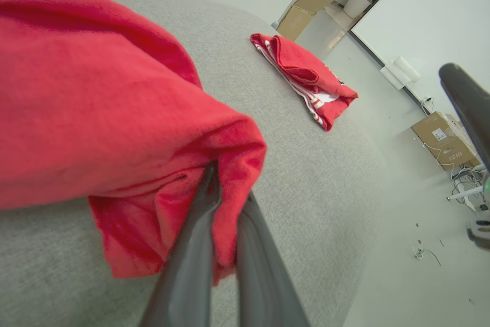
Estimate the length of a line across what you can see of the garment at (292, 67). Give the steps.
Actual size ~ 19.2 cm
Opposite edges: (254, 34), (342, 112)
Size in the image = sqrt((342 - 254)**2 + (112 - 34)**2) = 118 px
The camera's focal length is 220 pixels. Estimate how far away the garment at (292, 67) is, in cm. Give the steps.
Distance = focal length * actual size / size in the image = 220 * 19.2 / 118 = 35.8 cm
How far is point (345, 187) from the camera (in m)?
0.278
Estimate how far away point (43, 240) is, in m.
0.101
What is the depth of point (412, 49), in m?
2.634
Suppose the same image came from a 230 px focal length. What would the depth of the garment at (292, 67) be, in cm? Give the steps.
Distance = focal length * actual size / size in the image = 230 * 19.2 / 118 = 37.4 cm
